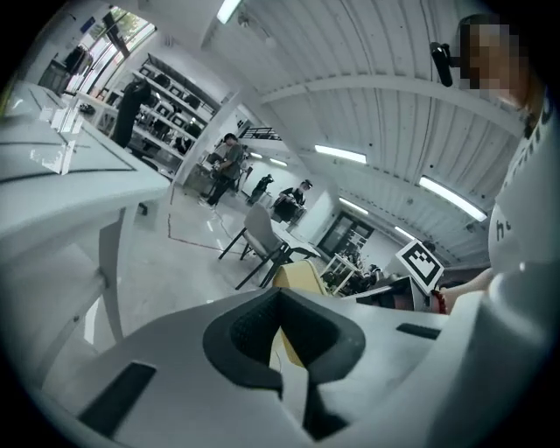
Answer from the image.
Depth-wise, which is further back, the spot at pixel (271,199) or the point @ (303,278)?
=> spot at pixel (271,199)
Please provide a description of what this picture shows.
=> The picture shows a tilted, wide-angle view from a gripper of a bright workshop-like room with white tables, a chair, shelving and several people, beneath a ribbed ceiling with strip lights.
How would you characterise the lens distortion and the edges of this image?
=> The image has strong wide-angle distortion, with darkened corners around a rounded field of view.
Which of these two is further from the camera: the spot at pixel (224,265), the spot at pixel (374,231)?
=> spot at pixel (374,231)
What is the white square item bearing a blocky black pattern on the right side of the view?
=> It appears to be a square visual marker of the kind used for tracking.
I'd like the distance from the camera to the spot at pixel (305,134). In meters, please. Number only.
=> 3.12
